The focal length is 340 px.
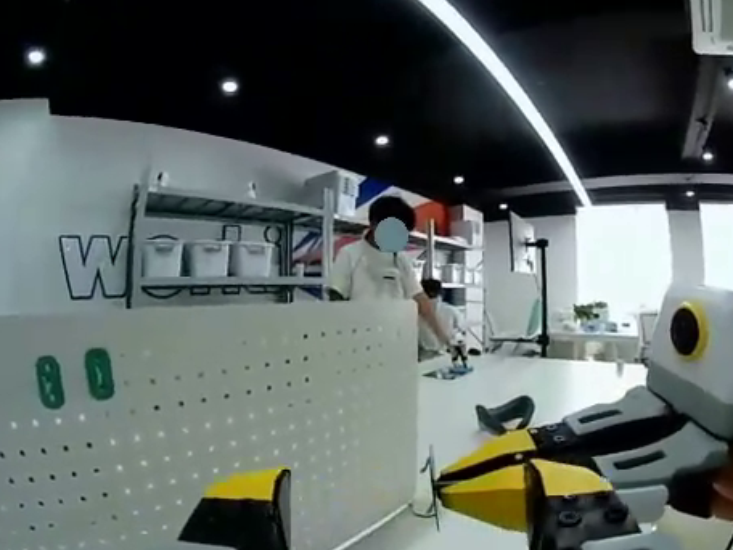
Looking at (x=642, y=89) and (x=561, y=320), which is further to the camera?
(x=561, y=320)

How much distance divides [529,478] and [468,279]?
4820 millimetres

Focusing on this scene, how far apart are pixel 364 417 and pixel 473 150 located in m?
4.13

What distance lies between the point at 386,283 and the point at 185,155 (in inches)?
81.92

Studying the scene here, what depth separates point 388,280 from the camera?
1811 mm

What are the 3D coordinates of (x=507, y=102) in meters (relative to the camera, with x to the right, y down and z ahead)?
(1.298, -1.716, 2.795)

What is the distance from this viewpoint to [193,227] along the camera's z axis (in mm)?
2521

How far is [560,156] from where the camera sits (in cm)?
306.3

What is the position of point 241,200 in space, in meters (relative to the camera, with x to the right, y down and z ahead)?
(-0.905, -0.551, 2.315)

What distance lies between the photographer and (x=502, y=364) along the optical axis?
166.1 centimetres

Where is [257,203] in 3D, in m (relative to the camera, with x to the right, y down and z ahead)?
(-0.819, -0.546, 2.440)

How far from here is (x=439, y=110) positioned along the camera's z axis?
3.06m

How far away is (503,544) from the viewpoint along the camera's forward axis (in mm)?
359

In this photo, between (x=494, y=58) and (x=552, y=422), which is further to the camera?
(x=494, y=58)

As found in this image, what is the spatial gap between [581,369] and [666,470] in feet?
5.45

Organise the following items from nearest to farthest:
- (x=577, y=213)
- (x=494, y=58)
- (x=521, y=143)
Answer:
(x=494, y=58) < (x=521, y=143) < (x=577, y=213)

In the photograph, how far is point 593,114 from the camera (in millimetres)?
2654

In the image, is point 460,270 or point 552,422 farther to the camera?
point 460,270

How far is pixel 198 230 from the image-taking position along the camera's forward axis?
2557 millimetres

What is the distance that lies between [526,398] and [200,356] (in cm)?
84.8

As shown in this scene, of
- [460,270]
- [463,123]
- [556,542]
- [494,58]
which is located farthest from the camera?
[460,270]

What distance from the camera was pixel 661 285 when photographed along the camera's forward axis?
380.6 cm

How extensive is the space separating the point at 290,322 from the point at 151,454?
20.8cm
